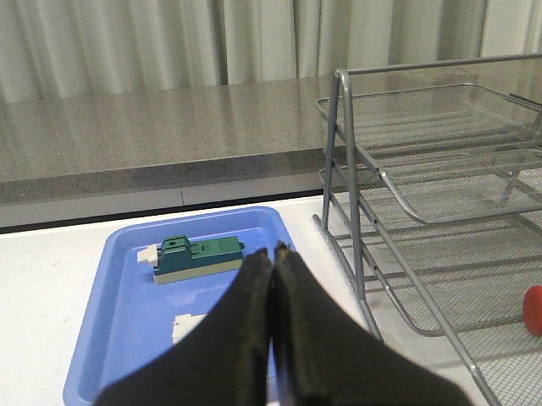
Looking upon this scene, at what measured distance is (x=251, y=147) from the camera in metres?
0.757

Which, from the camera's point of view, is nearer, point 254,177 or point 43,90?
point 254,177

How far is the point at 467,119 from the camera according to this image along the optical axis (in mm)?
622

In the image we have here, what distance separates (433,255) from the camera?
0.559 metres

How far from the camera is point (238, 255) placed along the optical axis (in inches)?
22.69

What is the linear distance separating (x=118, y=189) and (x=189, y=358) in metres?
0.694

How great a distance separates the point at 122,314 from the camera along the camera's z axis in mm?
516

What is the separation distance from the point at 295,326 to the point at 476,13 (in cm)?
143.5

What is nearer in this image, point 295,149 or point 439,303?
point 439,303

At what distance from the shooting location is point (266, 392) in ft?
0.284

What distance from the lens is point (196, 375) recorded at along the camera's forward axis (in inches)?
2.54

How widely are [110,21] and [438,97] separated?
894mm

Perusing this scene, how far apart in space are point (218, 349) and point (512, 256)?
0.578 m

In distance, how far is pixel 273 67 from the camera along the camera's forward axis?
4.108 ft

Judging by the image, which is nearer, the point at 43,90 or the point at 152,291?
the point at 152,291

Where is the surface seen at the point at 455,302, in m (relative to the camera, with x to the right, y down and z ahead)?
(0.211, 0.136, 0.480)

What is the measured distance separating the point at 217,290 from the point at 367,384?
1.647ft

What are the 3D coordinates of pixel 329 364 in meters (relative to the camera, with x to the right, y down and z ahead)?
(0.009, 0.029, 0.066)

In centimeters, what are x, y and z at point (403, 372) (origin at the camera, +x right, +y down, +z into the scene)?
(2.0, 2.9, 6.4)

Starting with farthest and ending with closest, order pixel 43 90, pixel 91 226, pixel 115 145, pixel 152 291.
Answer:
pixel 43 90 > pixel 115 145 > pixel 91 226 > pixel 152 291

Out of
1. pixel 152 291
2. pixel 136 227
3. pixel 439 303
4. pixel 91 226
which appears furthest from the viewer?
pixel 91 226

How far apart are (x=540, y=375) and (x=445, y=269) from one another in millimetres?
157

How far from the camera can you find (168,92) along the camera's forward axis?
47.70 inches
